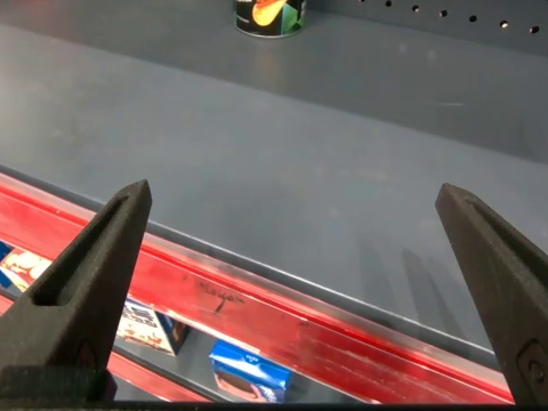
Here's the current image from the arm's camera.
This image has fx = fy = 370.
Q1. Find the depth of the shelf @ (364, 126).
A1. roughly 277 mm

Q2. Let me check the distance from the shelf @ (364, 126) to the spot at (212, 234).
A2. roughly 143 mm

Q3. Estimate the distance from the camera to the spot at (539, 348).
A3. roughly 76 mm

